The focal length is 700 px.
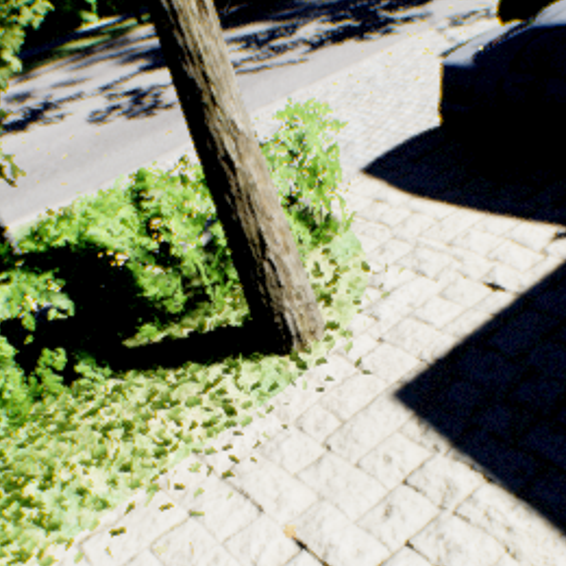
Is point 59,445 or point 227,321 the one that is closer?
point 59,445

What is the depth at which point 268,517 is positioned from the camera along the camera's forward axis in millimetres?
4738

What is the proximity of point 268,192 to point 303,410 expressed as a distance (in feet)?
5.86

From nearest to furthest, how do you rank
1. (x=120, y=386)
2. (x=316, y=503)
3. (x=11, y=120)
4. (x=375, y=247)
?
(x=316, y=503), (x=120, y=386), (x=375, y=247), (x=11, y=120)

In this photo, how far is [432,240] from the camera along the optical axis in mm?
7524

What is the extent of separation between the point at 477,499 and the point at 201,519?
1.95 metres

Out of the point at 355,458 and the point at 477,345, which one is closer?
the point at 355,458

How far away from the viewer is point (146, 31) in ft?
66.2

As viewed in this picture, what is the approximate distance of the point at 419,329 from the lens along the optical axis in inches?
245

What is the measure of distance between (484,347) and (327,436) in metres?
1.58

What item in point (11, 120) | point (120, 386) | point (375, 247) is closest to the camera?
point (120, 386)

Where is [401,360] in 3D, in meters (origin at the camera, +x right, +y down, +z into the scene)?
(1.02, 0.69, 5.91)

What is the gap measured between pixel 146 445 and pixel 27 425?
130cm

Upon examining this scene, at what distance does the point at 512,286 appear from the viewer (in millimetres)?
6487

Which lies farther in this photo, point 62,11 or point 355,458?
point 62,11

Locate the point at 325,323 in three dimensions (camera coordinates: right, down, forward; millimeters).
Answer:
(408, 419, 6641)

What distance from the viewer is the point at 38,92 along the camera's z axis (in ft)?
56.4

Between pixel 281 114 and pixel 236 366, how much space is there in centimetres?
313

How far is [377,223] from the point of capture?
812cm

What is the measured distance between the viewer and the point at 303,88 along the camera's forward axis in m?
12.9

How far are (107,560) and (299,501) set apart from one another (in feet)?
4.64

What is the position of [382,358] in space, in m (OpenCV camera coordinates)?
(0.86, 0.68, 6.00)

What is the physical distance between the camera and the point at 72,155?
41.2 ft
